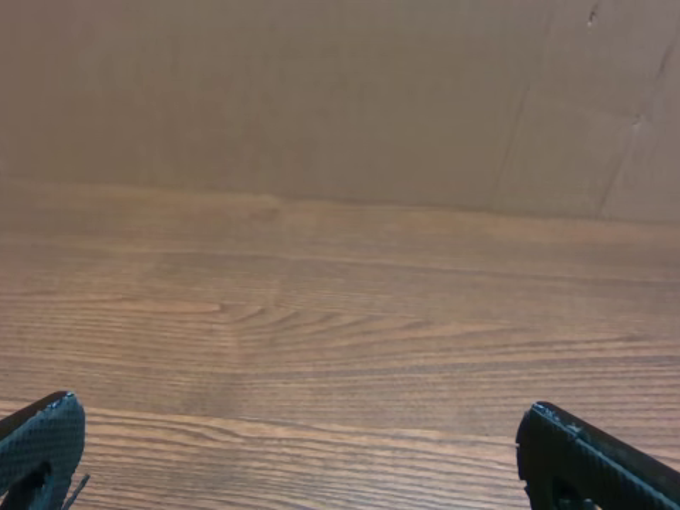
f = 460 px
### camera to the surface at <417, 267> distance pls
49.0 centimetres

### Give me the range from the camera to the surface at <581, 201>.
63.6 centimetres

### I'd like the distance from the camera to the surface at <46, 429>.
7.8 centimetres

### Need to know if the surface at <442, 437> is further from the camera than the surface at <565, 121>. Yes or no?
no

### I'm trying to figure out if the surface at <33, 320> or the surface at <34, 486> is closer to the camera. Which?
the surface at <34, 486>

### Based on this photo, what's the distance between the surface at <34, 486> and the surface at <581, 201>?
68.2 centimetres

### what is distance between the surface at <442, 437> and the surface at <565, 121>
44.1 centimetres

